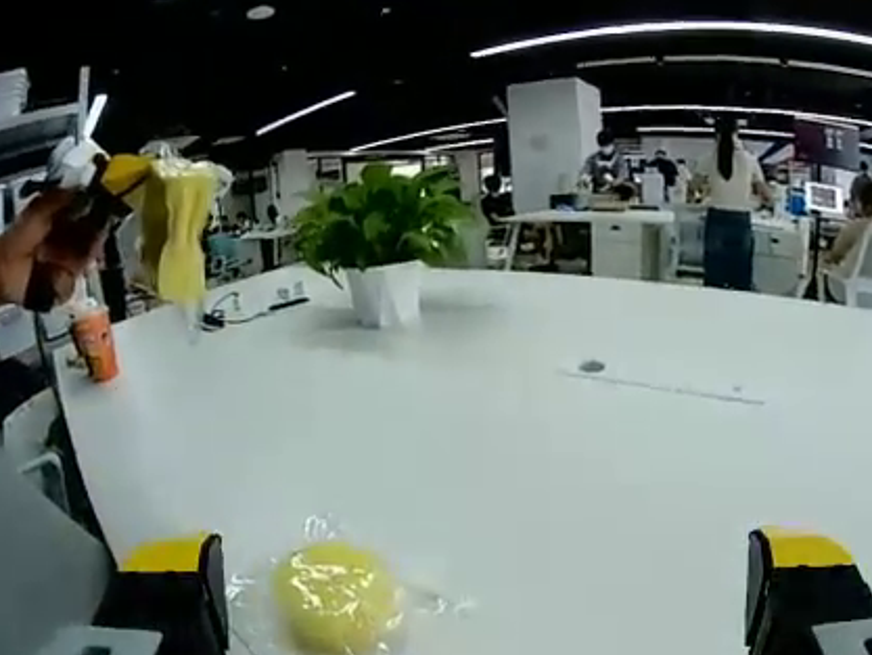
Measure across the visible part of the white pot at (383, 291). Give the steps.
Physical size ~ 14.0 cm
Edge pixels: (351, 301), (419, 291)
Size in pixels = sqrt((419 - 351)**2 + (301 - 291)**2) = 69 px
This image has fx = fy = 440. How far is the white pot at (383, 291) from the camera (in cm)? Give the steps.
Distance = focal length * physical size / size in pixels = 440 * 14.0 / 69 = 89.3 cm
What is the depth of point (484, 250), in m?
4.52
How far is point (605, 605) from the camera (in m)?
0.25
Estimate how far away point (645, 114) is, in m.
5.72
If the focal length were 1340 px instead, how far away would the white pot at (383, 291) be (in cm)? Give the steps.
Distance = focal length * physical size / size in pixels = 1340 * 14.0 / 69 = 271.9 cm
